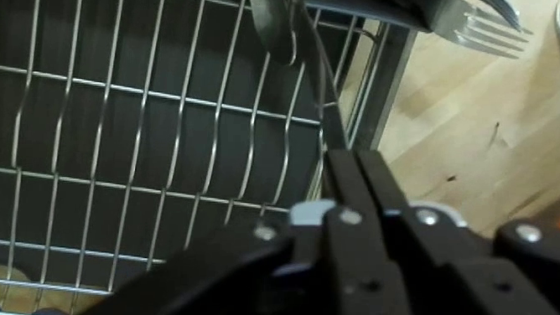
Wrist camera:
[request] The fork located at 486,31 closer than the spot at pixel 252,39? True or false?
[reply] True
[request] For this image, determine the depth of the spot at pixel 23,209. I need it in mm.
[reply] 522
[request] Depth check: is the spot at pixel 163,82 in front of the spot at pixel 379,256 from the camera's point of view? True or false?
[reply] False
